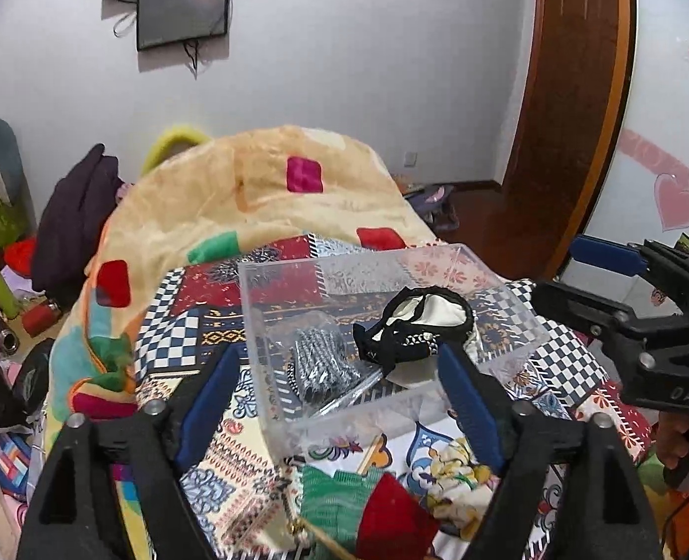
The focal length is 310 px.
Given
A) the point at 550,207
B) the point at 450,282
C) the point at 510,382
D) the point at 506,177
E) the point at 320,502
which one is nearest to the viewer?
the point at 320,502

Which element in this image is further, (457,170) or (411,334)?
(457,170)

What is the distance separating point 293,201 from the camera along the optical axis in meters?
0.60

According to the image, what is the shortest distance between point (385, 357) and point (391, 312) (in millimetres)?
76

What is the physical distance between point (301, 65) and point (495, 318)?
54.23 inches

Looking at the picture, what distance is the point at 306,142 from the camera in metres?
0.67

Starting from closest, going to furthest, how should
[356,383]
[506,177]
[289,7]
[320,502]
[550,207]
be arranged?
[320,502] < [356,383] < [289,7] < [550,207] < [506,177]

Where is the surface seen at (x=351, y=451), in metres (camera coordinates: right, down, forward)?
(0.006, 0.138, 0.218)

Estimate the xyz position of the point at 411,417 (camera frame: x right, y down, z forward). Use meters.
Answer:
(0.054, 0.112, 0.226)

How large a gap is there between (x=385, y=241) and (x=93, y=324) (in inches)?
22.43

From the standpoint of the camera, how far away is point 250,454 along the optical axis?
0.20m

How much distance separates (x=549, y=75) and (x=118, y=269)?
236.2cm

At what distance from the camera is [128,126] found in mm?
991

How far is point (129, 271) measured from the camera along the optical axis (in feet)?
1.52

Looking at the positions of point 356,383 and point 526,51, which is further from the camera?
point 526,51

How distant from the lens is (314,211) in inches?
22.79

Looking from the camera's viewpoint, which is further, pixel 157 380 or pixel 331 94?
pixel 331 94

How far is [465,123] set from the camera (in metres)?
1.69

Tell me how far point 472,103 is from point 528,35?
758 millimetres

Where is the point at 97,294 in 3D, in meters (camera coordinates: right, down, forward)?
(-0.459, 0.034, 0.430)

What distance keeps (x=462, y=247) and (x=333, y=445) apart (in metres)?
0.26

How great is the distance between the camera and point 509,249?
1.56 metres

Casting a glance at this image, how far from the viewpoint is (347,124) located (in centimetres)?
143.6
